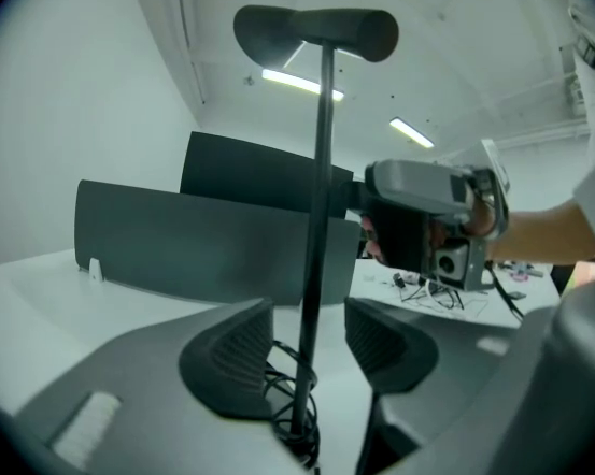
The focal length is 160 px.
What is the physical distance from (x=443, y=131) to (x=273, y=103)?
3911 millimetres

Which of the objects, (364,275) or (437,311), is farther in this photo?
(364,275)

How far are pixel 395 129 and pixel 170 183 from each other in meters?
4.67

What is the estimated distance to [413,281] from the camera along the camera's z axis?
2.219 ft

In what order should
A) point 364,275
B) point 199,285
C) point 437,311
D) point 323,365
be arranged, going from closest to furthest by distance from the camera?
point 323,365
point 199,285
point 437,311
point 364,275

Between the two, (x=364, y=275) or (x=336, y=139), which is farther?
(x=336, y=139)

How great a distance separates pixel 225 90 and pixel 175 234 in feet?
12.28

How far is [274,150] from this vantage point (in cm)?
50.1

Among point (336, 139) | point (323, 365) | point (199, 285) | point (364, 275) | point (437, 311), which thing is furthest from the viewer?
point (336, 139)

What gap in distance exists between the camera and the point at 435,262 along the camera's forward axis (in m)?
0.14

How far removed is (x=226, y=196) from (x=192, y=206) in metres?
0.18

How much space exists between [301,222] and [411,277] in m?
0.66

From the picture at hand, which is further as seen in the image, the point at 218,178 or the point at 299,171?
the point at 299,171

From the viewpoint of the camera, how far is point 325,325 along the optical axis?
35.3 cm

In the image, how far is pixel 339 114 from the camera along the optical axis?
113.72 inches

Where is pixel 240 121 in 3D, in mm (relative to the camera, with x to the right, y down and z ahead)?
(-1221, -2392, 2822)

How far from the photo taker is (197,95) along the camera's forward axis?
7.076 ft

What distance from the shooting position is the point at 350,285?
0.44 meters

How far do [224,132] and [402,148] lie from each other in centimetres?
451.5

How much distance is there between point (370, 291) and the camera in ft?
1.89

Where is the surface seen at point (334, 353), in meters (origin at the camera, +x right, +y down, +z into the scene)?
(0.065, 0.215, 0.264)

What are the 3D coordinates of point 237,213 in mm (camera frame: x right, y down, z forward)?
(-137, -54, 353)

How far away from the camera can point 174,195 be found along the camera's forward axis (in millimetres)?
310
